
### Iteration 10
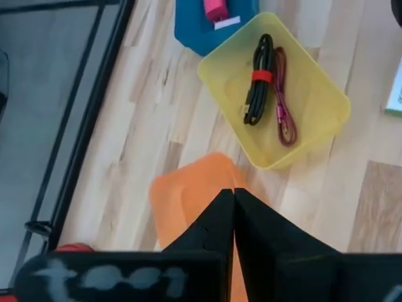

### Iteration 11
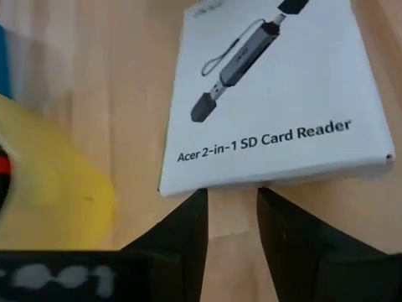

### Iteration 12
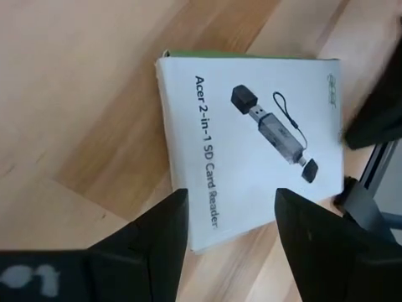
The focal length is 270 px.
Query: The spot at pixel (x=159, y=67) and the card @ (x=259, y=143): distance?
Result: 5.8 centimeters
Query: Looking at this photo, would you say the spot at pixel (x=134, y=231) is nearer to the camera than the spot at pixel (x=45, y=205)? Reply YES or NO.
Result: YES
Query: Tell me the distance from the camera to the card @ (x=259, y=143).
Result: 13.1 centimeters
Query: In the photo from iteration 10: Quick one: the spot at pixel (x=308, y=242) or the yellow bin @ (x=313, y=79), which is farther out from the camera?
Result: the yellow bin @ (x=313, y=79)
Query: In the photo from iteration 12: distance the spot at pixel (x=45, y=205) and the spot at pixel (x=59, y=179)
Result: 1.1 centimeters
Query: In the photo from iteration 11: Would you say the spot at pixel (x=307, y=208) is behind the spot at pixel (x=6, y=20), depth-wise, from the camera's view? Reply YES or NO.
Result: NO
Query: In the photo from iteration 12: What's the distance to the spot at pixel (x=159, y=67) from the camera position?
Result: 10.7 centimeters
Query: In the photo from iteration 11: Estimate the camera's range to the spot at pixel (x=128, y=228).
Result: 17.1 centimeters
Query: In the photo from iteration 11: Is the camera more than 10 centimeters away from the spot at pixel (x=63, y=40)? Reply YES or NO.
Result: YES
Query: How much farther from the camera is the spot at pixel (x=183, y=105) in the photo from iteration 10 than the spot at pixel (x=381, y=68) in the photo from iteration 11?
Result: 35.5 centimeters
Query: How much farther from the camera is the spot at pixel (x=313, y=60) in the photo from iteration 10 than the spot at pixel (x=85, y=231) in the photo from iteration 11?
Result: 21.4 centimeters
